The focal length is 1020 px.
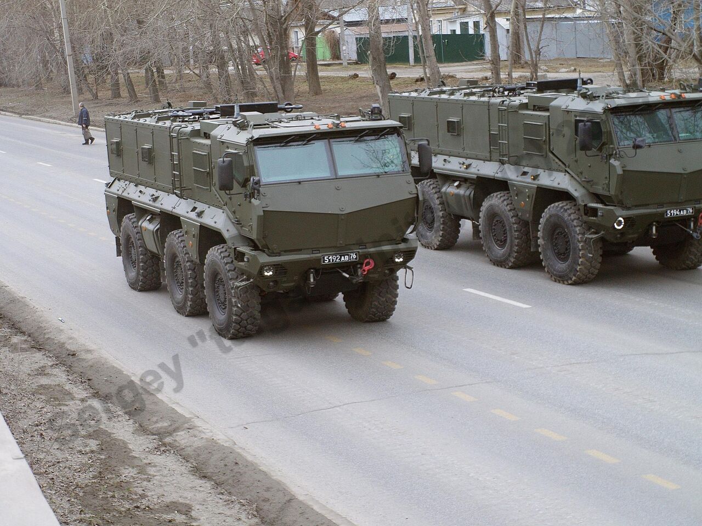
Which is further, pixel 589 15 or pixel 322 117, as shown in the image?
pixel 589 15

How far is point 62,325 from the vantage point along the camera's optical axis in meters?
12.5

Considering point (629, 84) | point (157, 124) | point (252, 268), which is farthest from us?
point (629, 84)

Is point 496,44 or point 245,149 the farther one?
point 496,44

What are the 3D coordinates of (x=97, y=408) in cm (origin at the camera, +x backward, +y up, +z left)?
(-941, -135, 235)

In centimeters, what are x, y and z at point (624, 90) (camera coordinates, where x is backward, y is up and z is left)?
(-1419, 242, -382)

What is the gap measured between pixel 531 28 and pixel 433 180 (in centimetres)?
4429

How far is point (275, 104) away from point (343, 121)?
221 centimetres

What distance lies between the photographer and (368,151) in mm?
11430

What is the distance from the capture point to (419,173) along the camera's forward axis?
16906 millimetres

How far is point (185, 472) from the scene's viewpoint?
25.8ft

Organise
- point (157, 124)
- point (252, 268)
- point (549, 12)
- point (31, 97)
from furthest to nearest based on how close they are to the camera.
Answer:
point (31, 97)
point (549, 12)
point (157, 124)
point (252, 268)

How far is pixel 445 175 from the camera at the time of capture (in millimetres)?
16719

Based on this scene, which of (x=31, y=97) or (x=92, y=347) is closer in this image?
(x=92, y=347)

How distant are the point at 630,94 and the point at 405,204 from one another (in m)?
4.32

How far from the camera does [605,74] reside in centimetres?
4047

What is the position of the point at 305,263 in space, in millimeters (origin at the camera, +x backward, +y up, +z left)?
(-11086, -3, 494)

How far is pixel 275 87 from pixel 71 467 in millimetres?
27696

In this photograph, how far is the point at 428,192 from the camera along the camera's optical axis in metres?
17.0

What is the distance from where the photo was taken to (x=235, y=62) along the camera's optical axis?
34.8 metres

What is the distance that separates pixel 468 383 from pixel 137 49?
28062 mm

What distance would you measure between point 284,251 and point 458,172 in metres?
5.78

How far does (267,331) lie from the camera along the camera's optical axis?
12.1 meters
